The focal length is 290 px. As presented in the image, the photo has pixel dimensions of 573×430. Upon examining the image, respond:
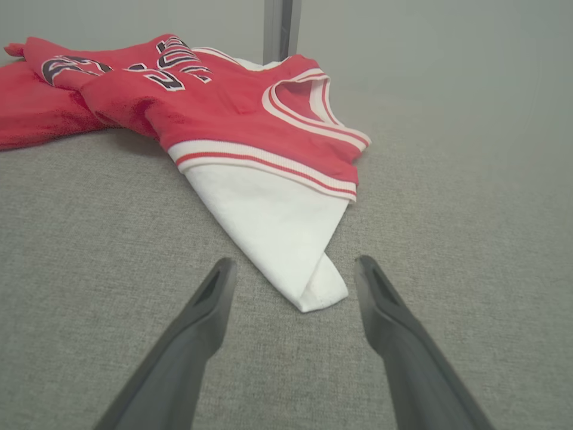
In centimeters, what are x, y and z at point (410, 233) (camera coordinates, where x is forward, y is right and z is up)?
(18.6, 7.9, -1.2)

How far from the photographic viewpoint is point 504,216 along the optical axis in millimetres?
212

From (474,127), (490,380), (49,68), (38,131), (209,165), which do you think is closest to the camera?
(490,380)

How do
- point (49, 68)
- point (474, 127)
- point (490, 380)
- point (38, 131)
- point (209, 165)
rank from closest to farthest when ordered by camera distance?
point (490, 380) < point (209, 165) < point (38, 131) < point (49, 68) < point (474, 127)

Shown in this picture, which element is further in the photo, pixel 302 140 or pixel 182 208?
pixel 302 140

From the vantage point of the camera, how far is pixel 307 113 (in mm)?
281

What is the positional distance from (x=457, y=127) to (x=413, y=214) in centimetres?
19.2

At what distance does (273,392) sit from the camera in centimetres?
11.8

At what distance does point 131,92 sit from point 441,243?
216 mm

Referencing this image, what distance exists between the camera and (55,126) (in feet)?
0.697

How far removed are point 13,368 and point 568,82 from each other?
921mm

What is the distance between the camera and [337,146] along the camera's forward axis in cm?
22.9

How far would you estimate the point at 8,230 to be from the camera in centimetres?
16.0

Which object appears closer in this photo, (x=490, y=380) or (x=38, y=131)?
(x=490, y=380)

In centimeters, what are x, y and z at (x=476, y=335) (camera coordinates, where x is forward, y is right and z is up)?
(14.1, 9.5, -6.0)

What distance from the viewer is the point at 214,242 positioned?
16.6 centimetres

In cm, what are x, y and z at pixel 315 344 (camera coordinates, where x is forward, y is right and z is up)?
(13.3, 1.3, -6.0)

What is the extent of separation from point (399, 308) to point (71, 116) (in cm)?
24.8

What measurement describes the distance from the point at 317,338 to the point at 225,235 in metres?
0.077

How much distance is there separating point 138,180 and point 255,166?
80mm

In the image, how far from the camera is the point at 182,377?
0.064 metres

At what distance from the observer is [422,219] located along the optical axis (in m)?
0.197

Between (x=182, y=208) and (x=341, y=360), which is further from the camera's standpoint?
(x=182, y=208)
